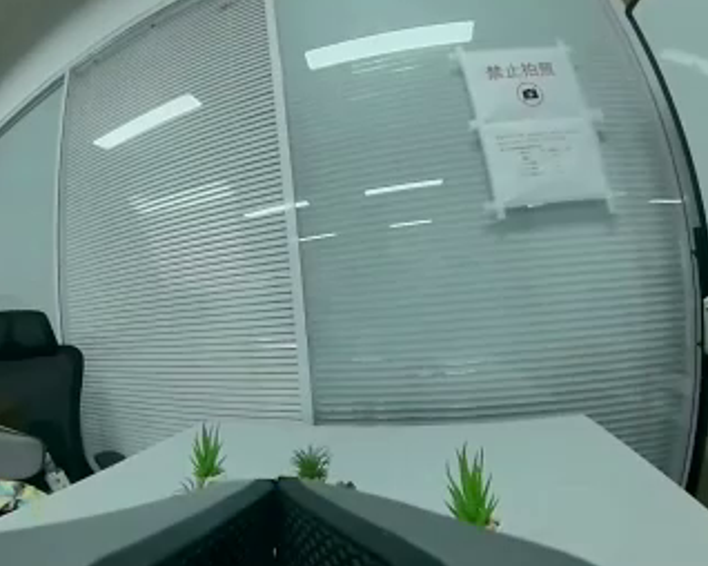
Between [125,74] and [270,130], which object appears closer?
[270,130]

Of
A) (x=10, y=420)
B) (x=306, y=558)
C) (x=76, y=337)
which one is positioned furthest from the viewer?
(x=76, y=337)

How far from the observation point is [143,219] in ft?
3.38

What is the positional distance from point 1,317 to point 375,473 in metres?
1.27

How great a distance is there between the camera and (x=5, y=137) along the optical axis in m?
1.29

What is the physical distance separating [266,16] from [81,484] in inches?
56.94

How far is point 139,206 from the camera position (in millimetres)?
1038

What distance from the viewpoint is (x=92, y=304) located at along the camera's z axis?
105.8 cm

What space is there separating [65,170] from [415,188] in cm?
146.4

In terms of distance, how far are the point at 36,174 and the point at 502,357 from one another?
2.09 m

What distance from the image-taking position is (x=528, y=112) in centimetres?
84.0

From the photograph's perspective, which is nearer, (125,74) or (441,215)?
(441,215)

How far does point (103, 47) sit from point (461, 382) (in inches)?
78.35

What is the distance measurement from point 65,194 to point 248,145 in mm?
929

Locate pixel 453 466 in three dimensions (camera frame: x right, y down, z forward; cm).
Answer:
(18.4, 31.5, 54.5)

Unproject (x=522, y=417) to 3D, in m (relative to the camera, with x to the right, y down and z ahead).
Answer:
(0.440, 0.330, 0.806)

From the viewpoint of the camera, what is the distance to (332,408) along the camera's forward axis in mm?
885

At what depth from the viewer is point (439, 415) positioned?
83.9cm

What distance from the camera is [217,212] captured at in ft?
3.21

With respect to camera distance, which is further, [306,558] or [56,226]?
[56,226]

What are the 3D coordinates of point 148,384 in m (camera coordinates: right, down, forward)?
(-0.705, 0.348, 0.988)

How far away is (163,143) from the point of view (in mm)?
1036

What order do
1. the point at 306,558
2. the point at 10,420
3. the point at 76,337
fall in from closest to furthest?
the point at 306,558, the point at 10,420, the point at 76,337
